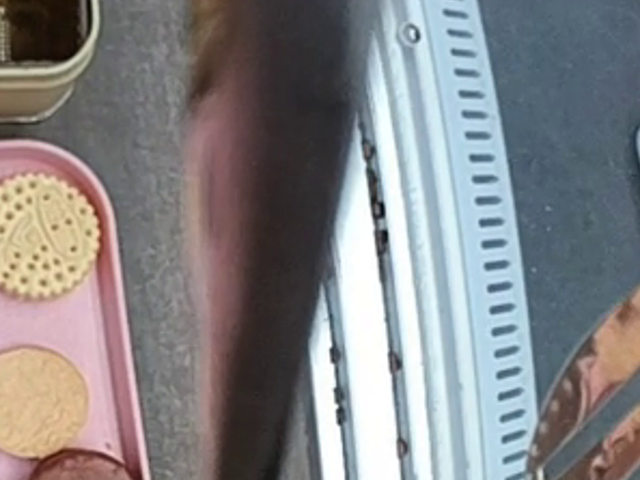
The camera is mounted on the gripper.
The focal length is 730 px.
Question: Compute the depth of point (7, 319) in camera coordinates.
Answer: 24.9 centimetres.

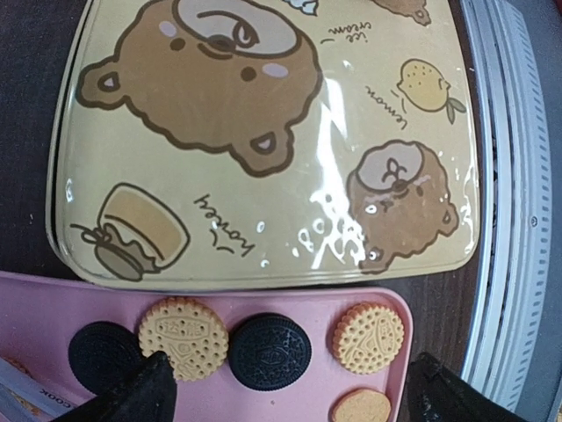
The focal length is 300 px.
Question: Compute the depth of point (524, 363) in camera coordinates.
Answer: 22.9 centimetres.

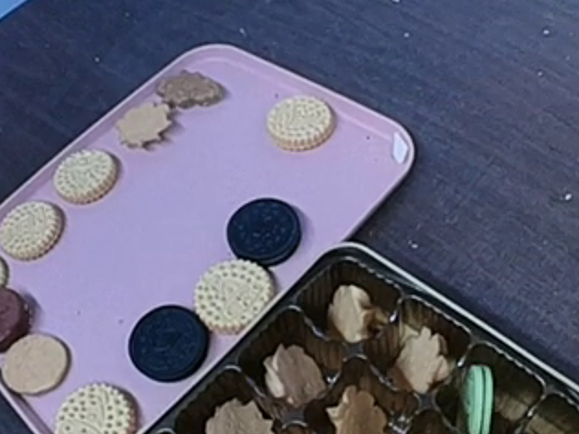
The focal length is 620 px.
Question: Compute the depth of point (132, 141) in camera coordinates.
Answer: 44.5 centimetres.

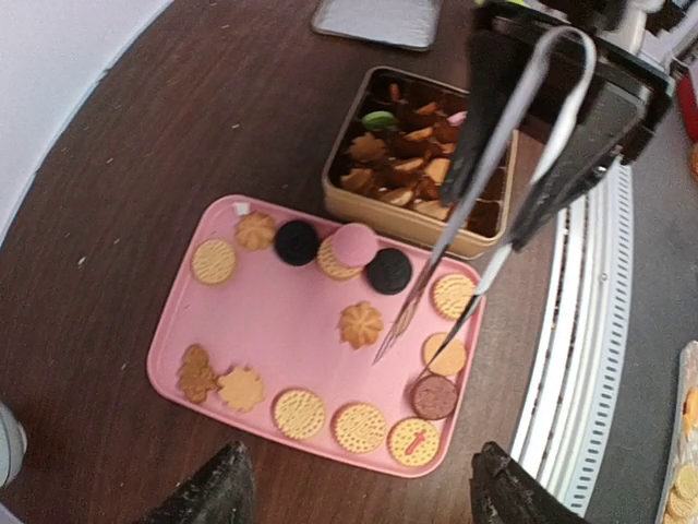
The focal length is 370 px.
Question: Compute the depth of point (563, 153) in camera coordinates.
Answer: 12.1 centimetres.

